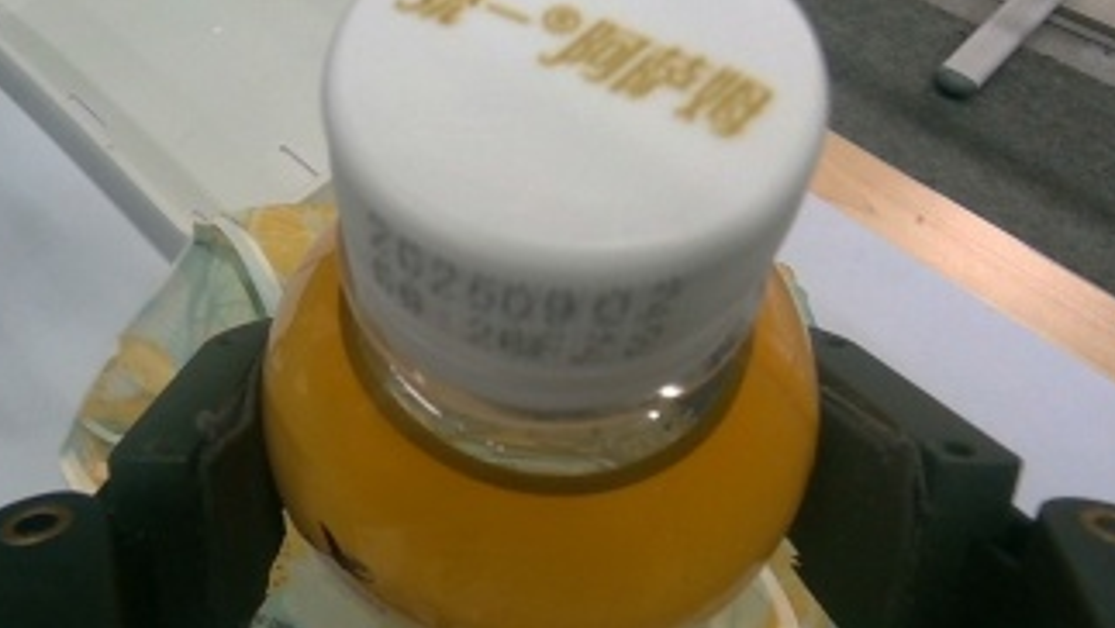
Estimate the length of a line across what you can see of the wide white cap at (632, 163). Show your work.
Real size ≈ 3.2 cm
Endpoints: (333, 163), (812, 163)
Size in pixels = 812 − 333 = 479 px
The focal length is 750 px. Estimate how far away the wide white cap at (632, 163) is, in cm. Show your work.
Depth = focal length × real size / size in pixels = 750 × 3.2 / 479 = 5.0 cm
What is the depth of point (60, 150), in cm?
39.0
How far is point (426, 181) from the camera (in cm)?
4.9
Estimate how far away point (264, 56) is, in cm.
41.9
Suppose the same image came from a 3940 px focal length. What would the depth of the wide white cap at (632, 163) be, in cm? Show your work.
Depth = focal length × real size / size in pixels = 3940 × 3.2 / 479 = 26.3 cm
